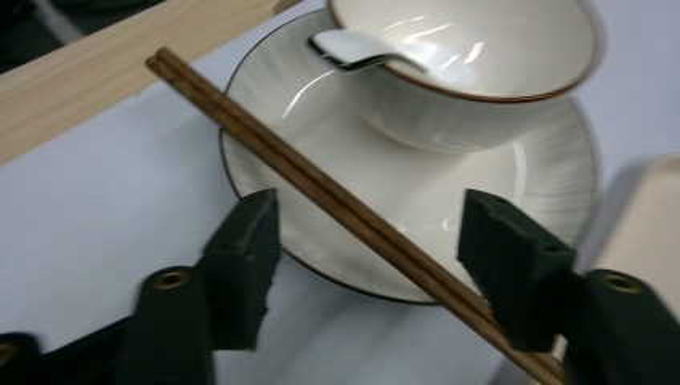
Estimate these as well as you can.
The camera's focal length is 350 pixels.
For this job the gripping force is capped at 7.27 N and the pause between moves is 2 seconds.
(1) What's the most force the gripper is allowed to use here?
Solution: 7.27 N
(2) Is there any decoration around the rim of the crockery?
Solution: Yes, a thin dark brown line runs along the rim.
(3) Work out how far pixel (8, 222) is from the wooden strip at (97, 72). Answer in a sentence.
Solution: A straight line from pixel (8, 222) to the wooden strip at (97, 72) would be 11.4 cm long.
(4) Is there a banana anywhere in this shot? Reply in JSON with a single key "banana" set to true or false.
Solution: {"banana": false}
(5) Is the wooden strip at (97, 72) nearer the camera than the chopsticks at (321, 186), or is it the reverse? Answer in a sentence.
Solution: Between the wooden strip at (97, 72) and the chopsticks at (321, 186), the one closer to the camera is the chopsticks.
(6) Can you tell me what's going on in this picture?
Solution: A dark two-fingered gripper is over a pale table where brown chopsticks lie across a white plate that also holds a bowl, with a spoon by the bowl.
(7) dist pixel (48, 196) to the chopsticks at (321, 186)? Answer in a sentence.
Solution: The straight-line distance between pixel (48, 196) and the chopsticks at (321, 186) is 14.0 cm.
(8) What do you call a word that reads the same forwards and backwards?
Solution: A palindrome
